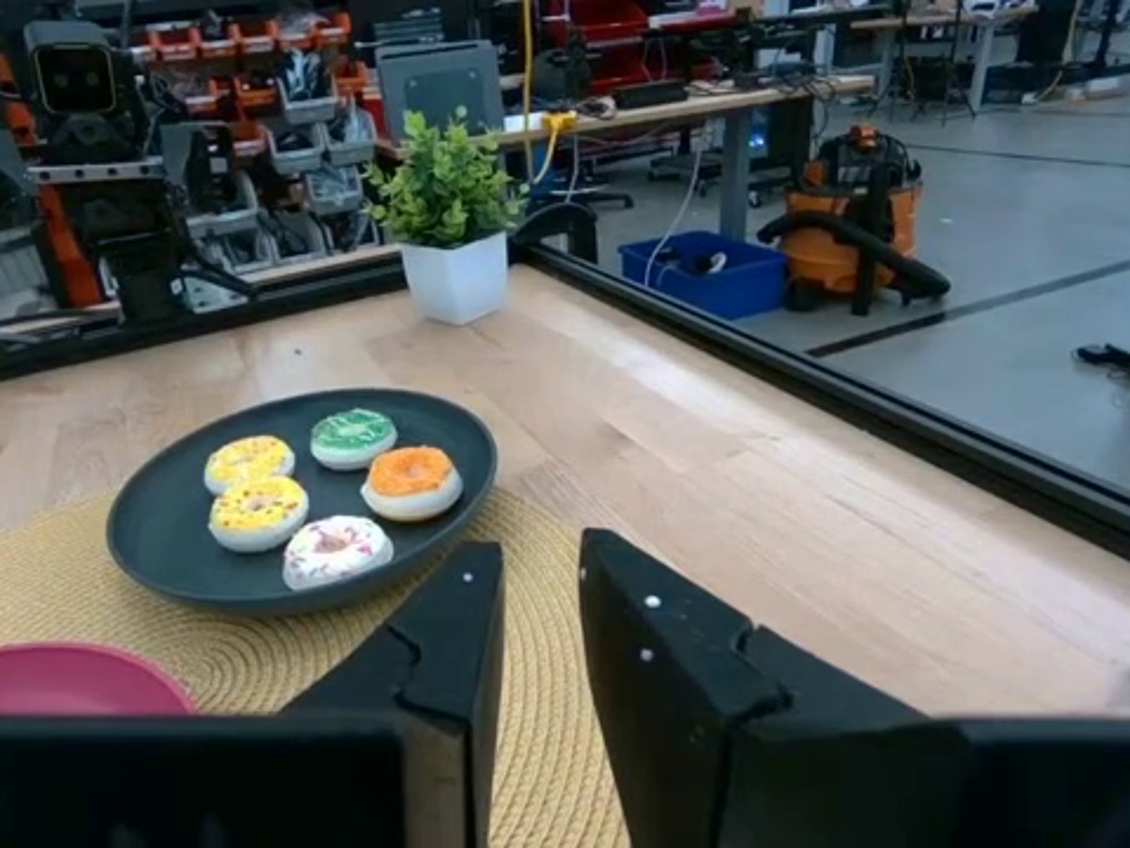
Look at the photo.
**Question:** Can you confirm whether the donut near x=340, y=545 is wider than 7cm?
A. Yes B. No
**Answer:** B

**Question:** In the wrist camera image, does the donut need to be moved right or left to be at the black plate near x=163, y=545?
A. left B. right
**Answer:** A

